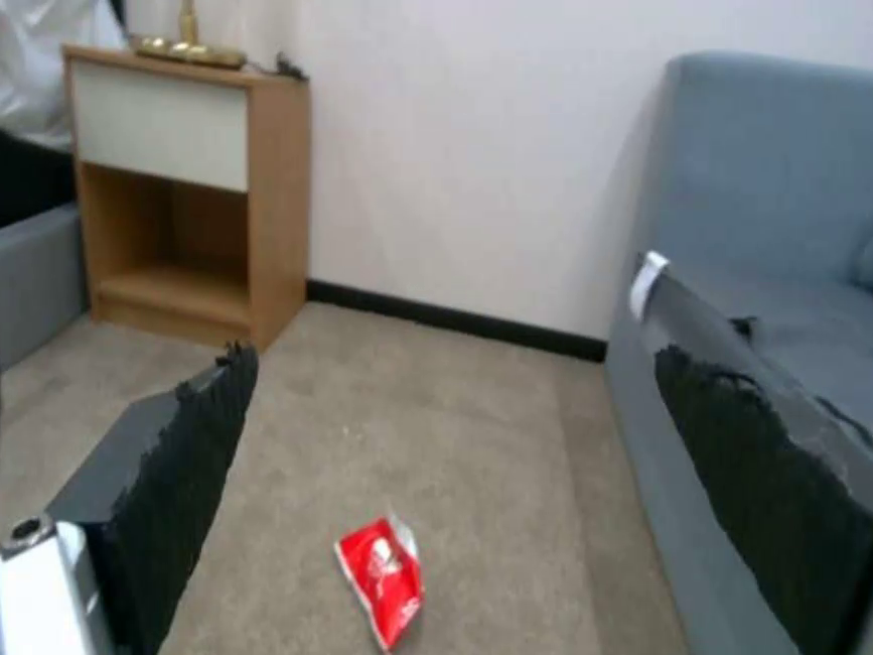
How long is the red-and-white packet from one end to the other?
approximately 6 inches
Give the depth of the red-and-white packet relative to the camera.
approximately 25 inches
